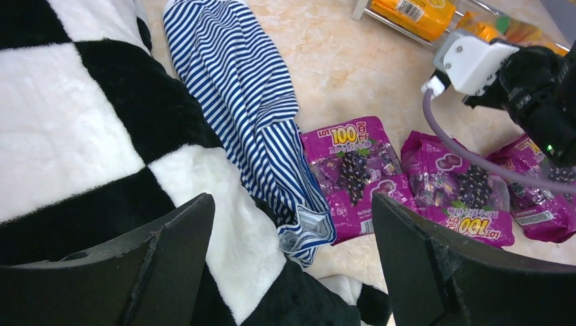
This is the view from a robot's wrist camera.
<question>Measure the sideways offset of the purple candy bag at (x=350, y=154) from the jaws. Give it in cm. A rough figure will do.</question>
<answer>From here, 8 centimeters right.</answer>
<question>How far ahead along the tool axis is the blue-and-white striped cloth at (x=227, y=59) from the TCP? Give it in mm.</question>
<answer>Around 320 millimeters forward.</answer>
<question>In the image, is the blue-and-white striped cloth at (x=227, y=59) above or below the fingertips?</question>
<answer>In the image, the blue-and-white striped cloth at (x=227, y=59) is above the fingertips.</answer>
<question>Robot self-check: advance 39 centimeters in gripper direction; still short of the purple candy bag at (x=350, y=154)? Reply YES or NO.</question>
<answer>NO</answer>
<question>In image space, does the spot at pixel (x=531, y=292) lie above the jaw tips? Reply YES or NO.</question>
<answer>NO.</answer>
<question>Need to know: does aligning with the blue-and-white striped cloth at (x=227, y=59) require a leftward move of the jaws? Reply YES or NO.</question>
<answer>YES</answer>
